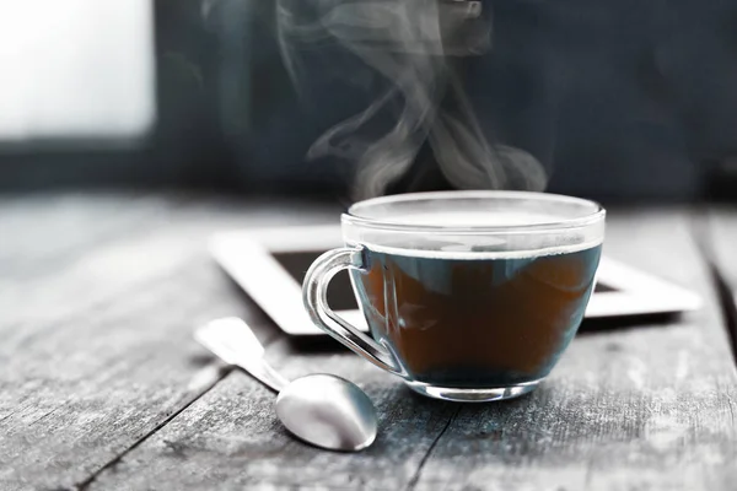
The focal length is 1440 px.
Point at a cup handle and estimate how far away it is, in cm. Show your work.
Pixel: (332, 318)
Edge pixels: (316, 259), (399, 376)
Size in the image = √((399 - 316)² + (376 - 259)²) = 143 px
Real size ≈ 5.1 cm
Distance from the camera = focal length · real size / size in the image = 1440 · 5.1 / 143 = 51.4 cm
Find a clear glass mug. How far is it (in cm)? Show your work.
Pixel: (464, 287)
Edge pixels: (305, 302), (595, 275)
Size in the image = √((595 - 305)² + (302 - 275)²) = 291 px
Real size ≈ 10.1 cm
Distance from the camera = focal length · real size / size in the image = 1440 · 10.1 / 291 = 50.0 cm
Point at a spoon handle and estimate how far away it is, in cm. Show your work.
Pixel: (240, 349)
Edge pixels: (205, 324), (285, 386)
Size in the image = √((285 - 205)² + (386 - 324)²) = 101 px
Real size ≈ 4.0 cm
Distance from the camera = focal length · real size / size in the image = 1440 · 4.0 / 101 = 57.0 cm
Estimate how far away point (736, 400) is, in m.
0.517
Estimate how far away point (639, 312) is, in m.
0.629
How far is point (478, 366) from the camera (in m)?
0.500
